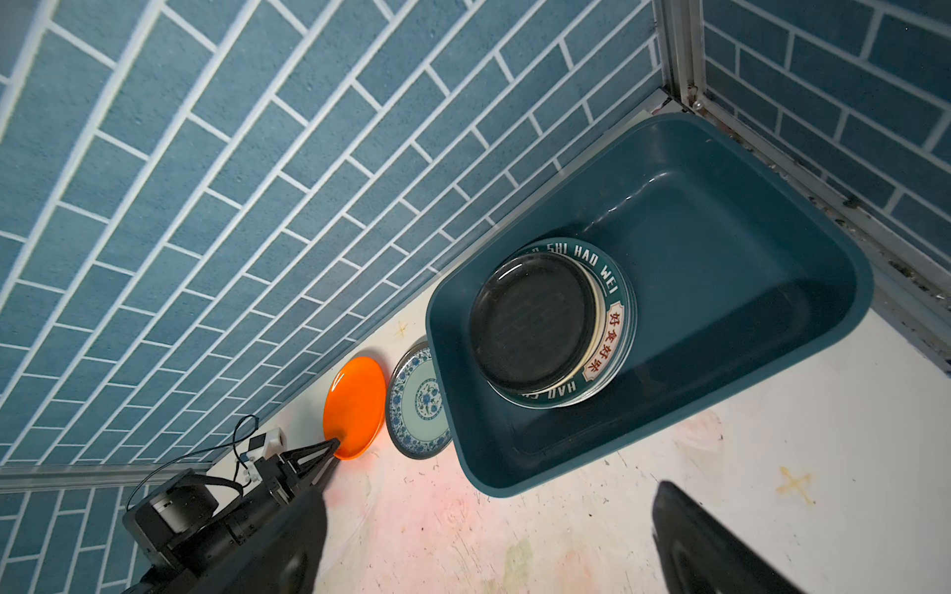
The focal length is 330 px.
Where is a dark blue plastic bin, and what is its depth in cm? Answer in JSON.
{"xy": [746, 206], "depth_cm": 30.7}
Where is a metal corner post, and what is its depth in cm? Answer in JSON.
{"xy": [679, 46], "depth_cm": 39.5}
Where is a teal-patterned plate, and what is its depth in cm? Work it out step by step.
Location: (419, 401)
Edge pixels: (402, 358), (425, 459)
Size in pixels = sqrt((425 - 402)**2 + (459 - 358)**2) = 104 px
Real size ~ 14.2 cm
Depth = focal length * real size / size in pixels = 330 * 14.2 / 104 = 45.1 cm
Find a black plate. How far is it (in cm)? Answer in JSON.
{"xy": [535, 318], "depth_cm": 36.9}
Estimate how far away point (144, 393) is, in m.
0.567
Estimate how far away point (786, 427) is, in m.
0.270
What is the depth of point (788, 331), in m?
0.282
